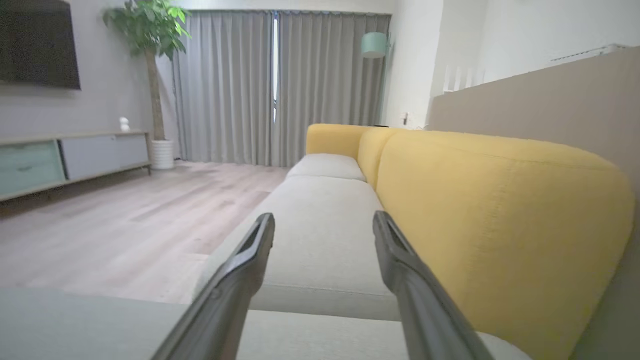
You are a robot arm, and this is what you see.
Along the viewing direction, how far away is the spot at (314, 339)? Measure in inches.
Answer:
That's 14.7 inches.
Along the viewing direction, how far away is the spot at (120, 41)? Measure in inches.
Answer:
That's 99.5 inches.
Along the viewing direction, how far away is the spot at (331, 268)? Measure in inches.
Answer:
That's 23.3 inches.
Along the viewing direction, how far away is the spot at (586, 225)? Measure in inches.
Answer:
That's 16.4 inches.
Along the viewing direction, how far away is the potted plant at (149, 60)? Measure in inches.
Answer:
That's 106.7 inches.
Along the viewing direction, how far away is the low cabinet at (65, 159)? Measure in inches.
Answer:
That's 70.3 inches.
